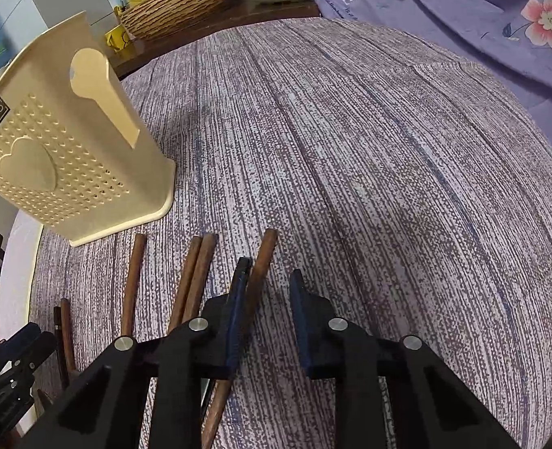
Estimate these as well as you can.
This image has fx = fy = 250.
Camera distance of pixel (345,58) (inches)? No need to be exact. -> The camera is separated from pixel (345,58) by 9 in.
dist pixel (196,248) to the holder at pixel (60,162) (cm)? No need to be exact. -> The segment joining pixel (196,248) and the holder at pixel (60,162) has a length of 11 cm.
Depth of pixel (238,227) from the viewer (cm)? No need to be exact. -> In this image, the depth of pixel (238,227) is roughly 16 cm.
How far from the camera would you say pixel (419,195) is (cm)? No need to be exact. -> The estimated depth of pixel (419,195) from the camera is 14 cm.
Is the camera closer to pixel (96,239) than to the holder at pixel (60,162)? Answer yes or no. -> No.
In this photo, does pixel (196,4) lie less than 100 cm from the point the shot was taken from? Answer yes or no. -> Yes.
